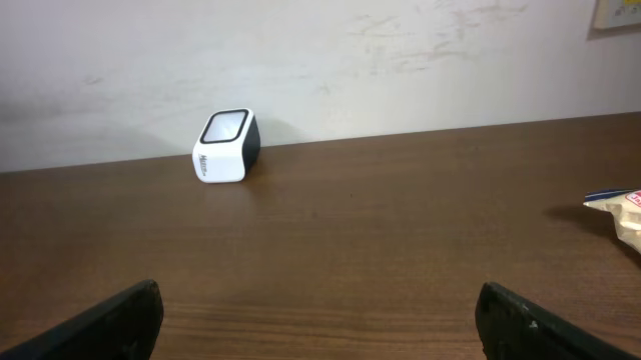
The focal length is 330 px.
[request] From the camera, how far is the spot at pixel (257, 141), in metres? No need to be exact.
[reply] 0.61m
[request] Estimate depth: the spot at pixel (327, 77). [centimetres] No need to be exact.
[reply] 57cm
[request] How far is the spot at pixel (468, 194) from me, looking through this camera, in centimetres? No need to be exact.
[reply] 41cm
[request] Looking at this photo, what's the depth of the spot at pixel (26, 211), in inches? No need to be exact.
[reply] 22in
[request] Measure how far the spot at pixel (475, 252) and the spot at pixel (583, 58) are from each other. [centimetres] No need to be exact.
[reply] 42cm
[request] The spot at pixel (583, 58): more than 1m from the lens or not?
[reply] no
